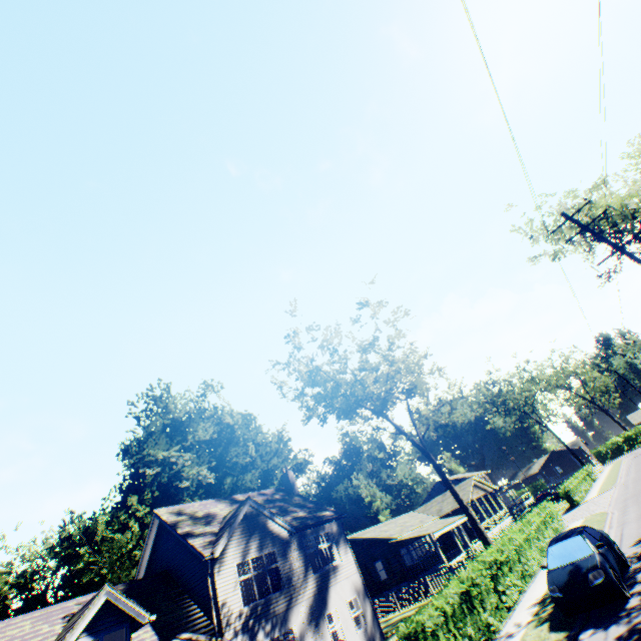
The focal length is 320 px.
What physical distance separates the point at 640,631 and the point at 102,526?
41.4m

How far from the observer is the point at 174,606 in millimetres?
16188

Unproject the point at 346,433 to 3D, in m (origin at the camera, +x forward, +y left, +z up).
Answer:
(34.91, -2.78, -12.27)

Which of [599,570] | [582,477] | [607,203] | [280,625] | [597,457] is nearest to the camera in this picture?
[599,570]

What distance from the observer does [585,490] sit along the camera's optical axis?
116 feet

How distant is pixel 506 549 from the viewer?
1631cm

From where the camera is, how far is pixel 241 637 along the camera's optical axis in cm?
1500

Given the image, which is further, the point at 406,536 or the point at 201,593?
the point at 406,536

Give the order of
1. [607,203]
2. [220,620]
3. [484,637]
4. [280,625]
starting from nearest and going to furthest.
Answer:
[484,637]
[220,620]
[280,625]
[607,203]

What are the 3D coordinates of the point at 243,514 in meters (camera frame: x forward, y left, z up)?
(19.12, 4.57, -11.56)

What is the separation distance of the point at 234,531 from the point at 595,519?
22874mm

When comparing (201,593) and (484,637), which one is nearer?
(484,637)

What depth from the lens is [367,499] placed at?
62.4 m

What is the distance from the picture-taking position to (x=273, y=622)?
1627 cm

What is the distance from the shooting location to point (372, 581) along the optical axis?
107 ft

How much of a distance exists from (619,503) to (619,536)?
976cm

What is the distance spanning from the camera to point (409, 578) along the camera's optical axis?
30609 mm

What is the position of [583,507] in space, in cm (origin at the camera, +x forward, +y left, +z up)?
(2825, -2317, -1646)

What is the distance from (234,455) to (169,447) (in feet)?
34.7

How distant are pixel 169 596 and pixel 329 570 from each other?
9185 millimetres

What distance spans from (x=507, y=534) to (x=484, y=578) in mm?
5398

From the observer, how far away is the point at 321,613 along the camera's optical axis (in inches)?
712

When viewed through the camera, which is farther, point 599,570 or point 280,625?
point 280,625
